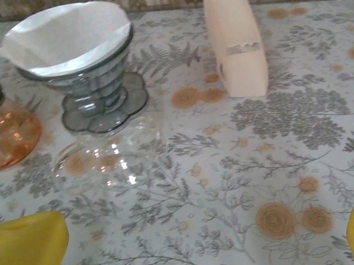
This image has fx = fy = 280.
For alignment with the orange carafe at (3,137), the direction of travel is left.
The gripper's remaining advance to be level with the orange carafe at (3,137) is 248 millimeters.
